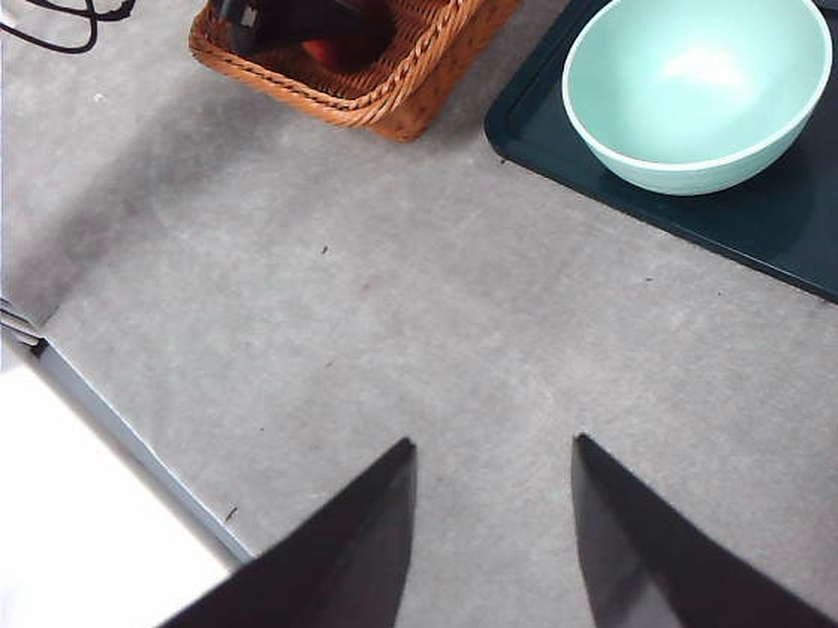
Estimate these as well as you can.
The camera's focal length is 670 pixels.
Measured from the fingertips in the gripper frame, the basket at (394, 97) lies 2.1 inches left, 1.6 inches up and 10.8 inches forward.
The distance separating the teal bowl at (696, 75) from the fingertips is 12.3 inches.
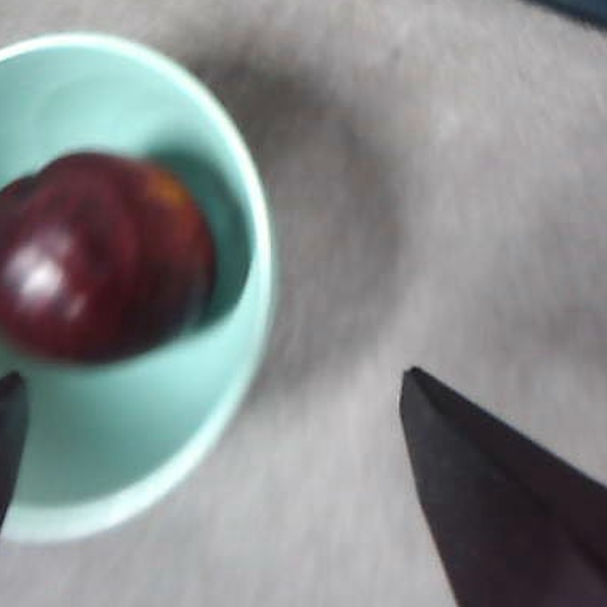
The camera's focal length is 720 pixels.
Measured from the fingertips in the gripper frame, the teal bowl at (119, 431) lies 1.0 inches left, 2.0 inches down and 2.2 inches forward.
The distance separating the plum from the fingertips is 2.2 inches.
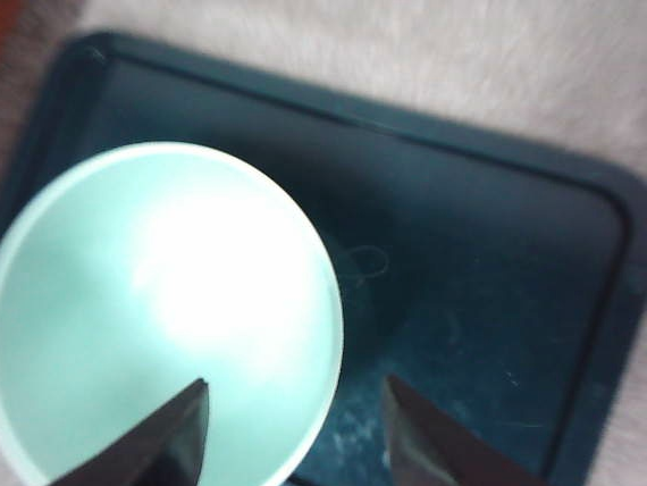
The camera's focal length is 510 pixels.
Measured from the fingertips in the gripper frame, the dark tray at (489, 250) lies 2.9 inches right, 0.4 inches up and 3.1 inches forward.
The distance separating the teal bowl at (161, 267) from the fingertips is 4.4 inches.
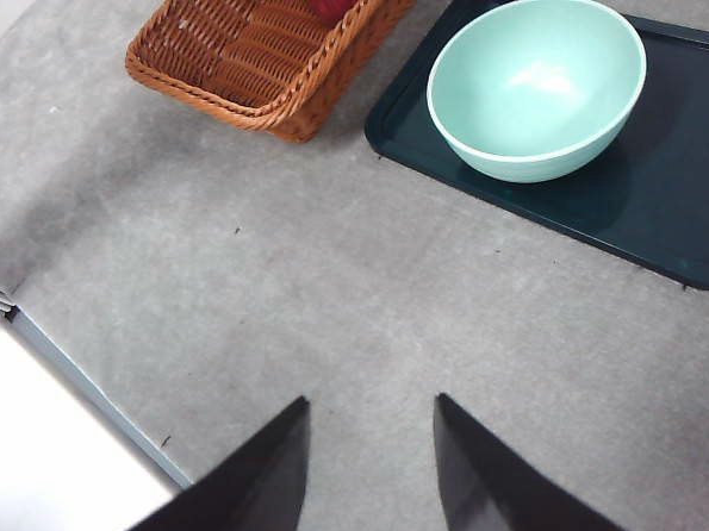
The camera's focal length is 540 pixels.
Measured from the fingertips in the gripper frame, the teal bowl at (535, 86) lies 4.4 inches right, 2.6 inches up and 11.2 inches forward.
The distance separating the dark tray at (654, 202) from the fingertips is 10.4 inches.
